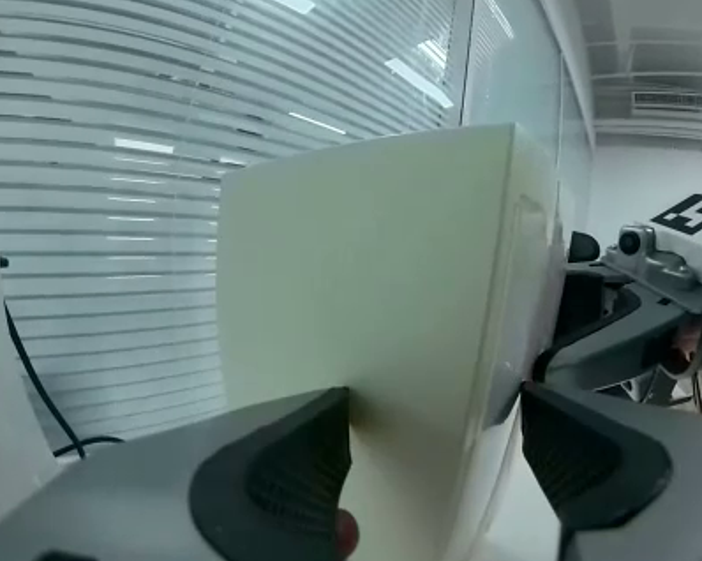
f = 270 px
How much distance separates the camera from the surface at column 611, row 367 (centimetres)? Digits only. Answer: 9
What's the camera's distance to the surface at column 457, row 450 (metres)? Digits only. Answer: 0.09
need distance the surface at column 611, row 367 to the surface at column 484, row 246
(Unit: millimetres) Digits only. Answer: 105
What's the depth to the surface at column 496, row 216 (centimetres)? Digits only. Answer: 7
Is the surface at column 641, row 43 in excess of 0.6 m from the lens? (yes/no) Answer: yes
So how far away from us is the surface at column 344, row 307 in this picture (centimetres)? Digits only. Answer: 11
